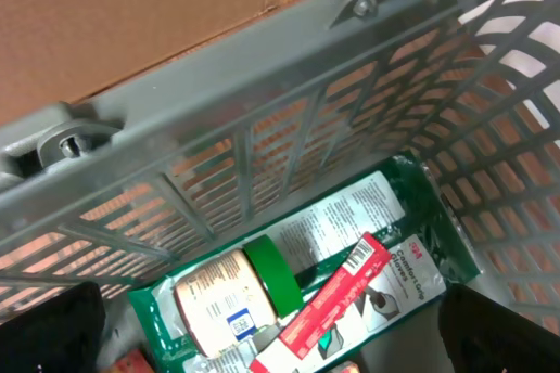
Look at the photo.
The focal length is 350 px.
Q1. Which way, leftward or rightward in the camera's view, must the jar be slid to knock into the green packet seen at (385, 203)?
A1. rightward

Q2. Sliding the green packet seen at (385, 203) toward the jar? Push it left or right, as the camera sees it?
A2. left

